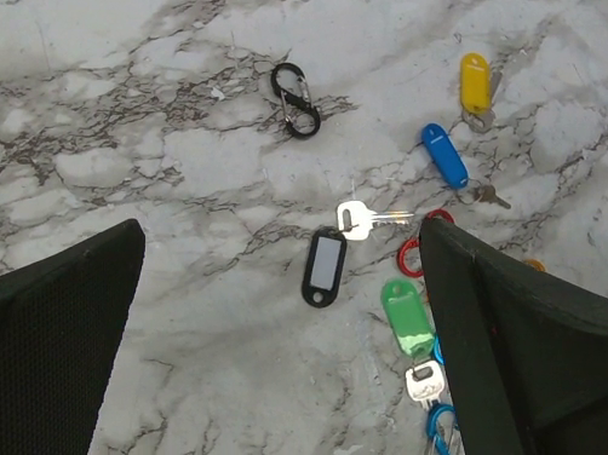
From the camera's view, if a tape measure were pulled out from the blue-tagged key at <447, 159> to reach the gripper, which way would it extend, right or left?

Left

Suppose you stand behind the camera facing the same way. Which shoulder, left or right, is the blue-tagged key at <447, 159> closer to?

Right

